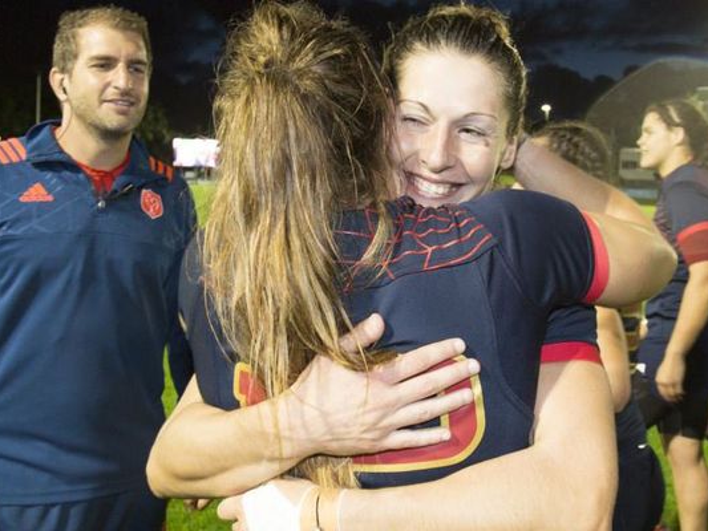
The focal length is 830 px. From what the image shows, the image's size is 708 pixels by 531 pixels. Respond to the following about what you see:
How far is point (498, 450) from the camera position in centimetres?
138

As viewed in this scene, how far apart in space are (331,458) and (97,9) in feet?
8.21

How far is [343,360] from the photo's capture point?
4.50ft

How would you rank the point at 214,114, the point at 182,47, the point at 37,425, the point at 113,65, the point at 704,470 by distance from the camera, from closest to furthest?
the point at 214,114 < the point at 37,425 < the point at 113,65 < the point at 704,470 < the point at 182,47

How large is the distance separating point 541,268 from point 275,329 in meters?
0.45

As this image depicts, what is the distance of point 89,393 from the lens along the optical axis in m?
2.76

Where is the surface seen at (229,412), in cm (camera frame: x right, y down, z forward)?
(-23, 27, 153)

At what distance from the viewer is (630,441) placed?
7.19 feet

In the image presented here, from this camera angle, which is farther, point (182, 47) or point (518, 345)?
point (182, 47)

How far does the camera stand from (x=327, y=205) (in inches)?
54.1

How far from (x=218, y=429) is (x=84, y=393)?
1411 mm

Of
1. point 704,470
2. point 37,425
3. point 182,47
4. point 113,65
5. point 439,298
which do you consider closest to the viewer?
point 439,298

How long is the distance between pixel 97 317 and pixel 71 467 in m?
0.49

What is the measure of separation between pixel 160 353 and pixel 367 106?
5.65 ft

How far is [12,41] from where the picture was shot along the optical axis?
169ft

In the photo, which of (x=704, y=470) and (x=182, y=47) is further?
(x=182, y=47)

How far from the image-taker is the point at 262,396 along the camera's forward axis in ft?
4.91

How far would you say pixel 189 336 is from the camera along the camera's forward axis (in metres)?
1.60

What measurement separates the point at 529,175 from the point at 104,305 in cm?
151

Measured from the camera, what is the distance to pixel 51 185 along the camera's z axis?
280cm

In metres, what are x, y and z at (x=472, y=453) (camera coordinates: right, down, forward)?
(0.20, 0.31, 1.38)

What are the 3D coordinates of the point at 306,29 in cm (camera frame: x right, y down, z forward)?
(-8, -41, 146)

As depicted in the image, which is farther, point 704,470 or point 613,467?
point 704,470
